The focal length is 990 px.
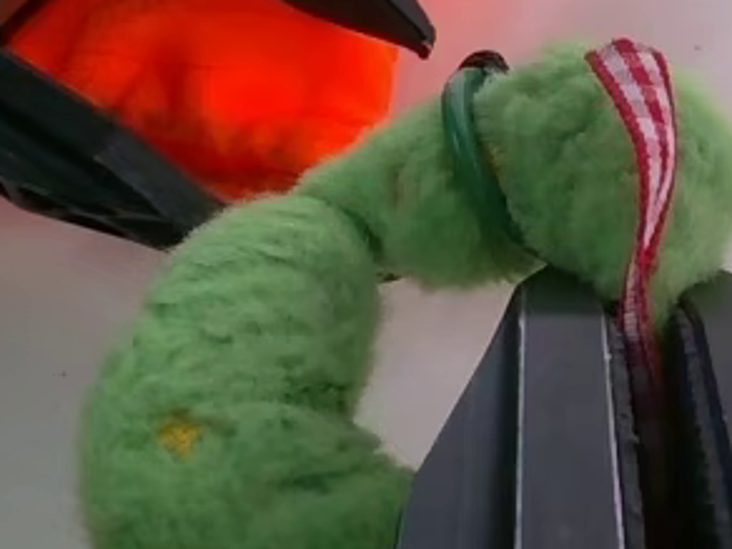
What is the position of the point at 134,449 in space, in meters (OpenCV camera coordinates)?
(-0.019, 0.014, 0.086)

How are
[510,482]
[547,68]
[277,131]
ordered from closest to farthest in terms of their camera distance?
[510,482]
[547,68]
[277,131]

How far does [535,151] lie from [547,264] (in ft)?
0.036

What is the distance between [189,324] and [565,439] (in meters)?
0.040

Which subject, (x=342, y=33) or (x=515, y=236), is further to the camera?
(x=342, y=33)

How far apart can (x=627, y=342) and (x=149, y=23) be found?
0.147 meters

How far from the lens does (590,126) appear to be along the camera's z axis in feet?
0.283

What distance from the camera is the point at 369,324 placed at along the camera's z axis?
0.101 m

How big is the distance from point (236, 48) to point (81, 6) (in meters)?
0.032

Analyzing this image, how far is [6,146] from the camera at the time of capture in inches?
6.18

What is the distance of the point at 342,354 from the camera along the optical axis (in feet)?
0.314

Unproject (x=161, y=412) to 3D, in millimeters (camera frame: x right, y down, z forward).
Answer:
(-17, 11, 88)

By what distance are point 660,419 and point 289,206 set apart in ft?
0.145

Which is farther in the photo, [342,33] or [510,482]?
[342,33]

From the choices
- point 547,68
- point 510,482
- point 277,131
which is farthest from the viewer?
point 277,131

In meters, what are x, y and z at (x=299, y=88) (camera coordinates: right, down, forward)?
(-0.013, -0.037, 0.198)

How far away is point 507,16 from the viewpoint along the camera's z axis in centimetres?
24.5

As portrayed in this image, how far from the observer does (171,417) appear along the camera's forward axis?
0.087 meters

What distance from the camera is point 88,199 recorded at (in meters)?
0.156

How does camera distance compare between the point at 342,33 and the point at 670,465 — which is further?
the point at 342,33

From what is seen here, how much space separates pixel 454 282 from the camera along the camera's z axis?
10.4 cm

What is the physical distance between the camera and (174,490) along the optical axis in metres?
0.083

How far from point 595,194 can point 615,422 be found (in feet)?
0.080
